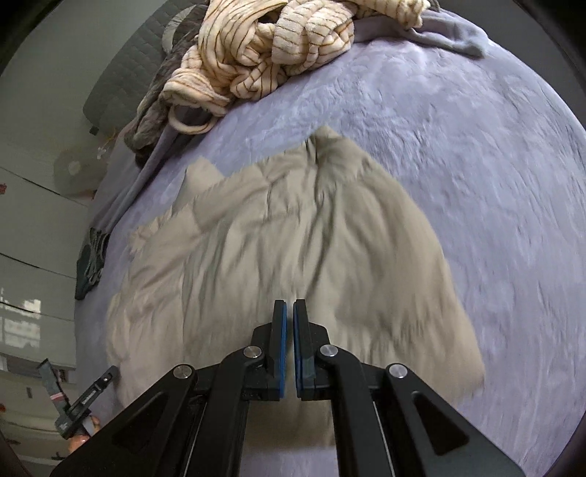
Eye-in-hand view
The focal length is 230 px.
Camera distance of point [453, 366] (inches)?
3.3 inches
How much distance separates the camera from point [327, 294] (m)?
0.129 metres
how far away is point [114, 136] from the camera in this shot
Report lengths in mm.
1127 millimetres
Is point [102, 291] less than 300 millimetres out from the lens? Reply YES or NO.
NO
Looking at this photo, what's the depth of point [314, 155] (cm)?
19.8 centimetres
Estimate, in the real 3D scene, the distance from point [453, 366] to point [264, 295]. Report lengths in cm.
12.5 centimetres
